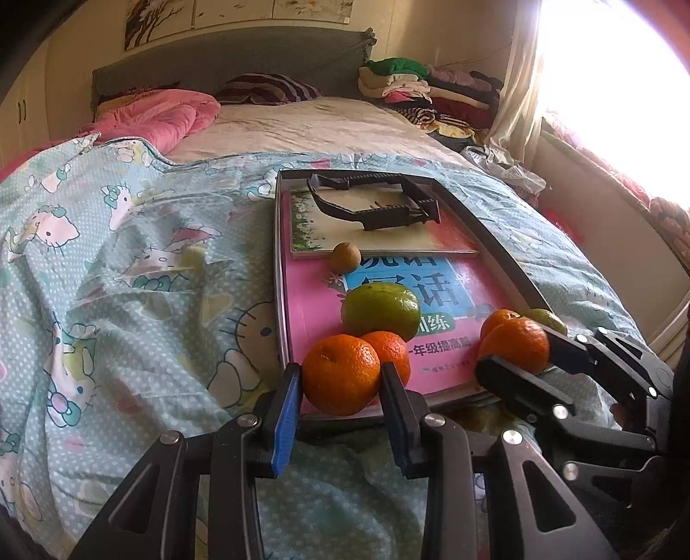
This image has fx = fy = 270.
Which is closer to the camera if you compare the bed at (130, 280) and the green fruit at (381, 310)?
green fruit
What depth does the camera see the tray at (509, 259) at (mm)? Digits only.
235
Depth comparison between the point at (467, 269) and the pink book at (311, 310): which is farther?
point at (467, 269)
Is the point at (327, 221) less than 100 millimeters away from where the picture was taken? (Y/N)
N
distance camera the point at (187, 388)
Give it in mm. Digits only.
129
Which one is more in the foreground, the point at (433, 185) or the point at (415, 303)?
point at (415, 303)
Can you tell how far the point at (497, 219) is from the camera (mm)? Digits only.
369
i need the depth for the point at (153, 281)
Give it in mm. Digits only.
190
